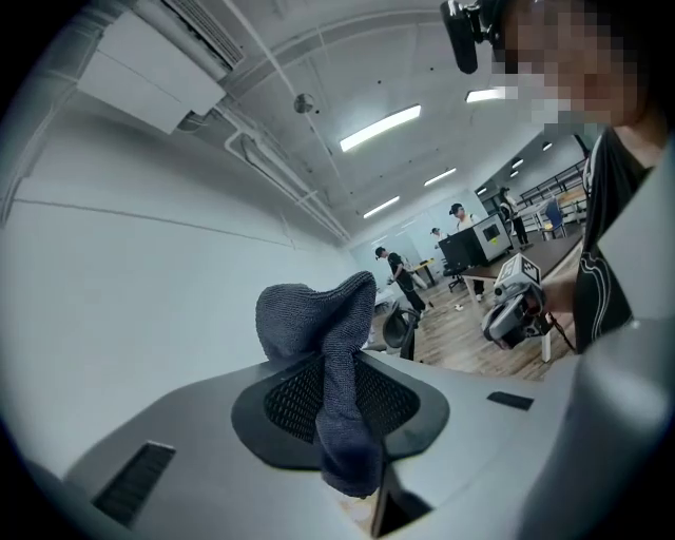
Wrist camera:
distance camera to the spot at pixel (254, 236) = 1.53 metres
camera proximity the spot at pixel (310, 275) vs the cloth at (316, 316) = the cloth at (316, 316)
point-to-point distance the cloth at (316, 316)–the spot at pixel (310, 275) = 2.19 metres
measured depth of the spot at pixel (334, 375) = 0.10 metres
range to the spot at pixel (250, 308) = 1.05 metres
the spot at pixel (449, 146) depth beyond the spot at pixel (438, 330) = 1.48 metres
